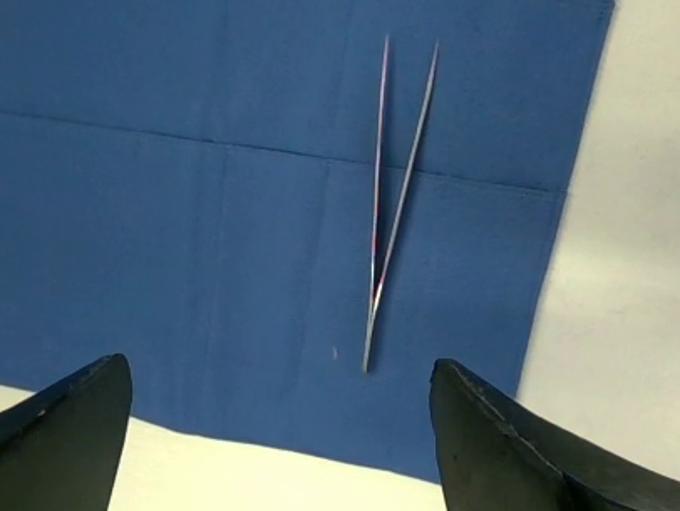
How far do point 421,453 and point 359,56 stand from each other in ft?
0.54

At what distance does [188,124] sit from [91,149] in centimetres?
4.4

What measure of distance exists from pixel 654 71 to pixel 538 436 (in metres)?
0.18

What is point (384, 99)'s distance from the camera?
247 millimetres

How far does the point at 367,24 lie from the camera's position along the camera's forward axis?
0.24 m

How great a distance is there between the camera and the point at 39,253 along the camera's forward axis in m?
0.28

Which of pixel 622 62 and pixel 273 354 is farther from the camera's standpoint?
pixel 273 354

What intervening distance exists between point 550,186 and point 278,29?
0.379 feet

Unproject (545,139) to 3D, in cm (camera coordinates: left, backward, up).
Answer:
(-7.3, -24.4, 4.1)

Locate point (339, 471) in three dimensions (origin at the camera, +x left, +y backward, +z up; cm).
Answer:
(0.0, -29.2, -9.7)

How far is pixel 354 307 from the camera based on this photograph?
269 mm

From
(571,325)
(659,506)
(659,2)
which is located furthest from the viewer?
(571,325)

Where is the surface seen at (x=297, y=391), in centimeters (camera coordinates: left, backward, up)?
(1.9, -28.3, -5.9)

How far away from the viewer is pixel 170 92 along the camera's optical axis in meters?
0.26

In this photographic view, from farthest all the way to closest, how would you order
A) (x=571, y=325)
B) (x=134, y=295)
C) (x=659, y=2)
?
(x=134, y=295) > (x=571, y=325) > (x=659, y=2)

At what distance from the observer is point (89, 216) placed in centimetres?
27.6

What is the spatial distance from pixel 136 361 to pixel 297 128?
127 mm

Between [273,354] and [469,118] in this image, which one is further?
[273,354]

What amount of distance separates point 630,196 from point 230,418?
0.19m

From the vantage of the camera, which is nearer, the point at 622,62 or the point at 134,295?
the point at 622,62

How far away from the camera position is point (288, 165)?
0.26 meters

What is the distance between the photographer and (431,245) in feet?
0.85

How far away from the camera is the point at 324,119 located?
0.25m
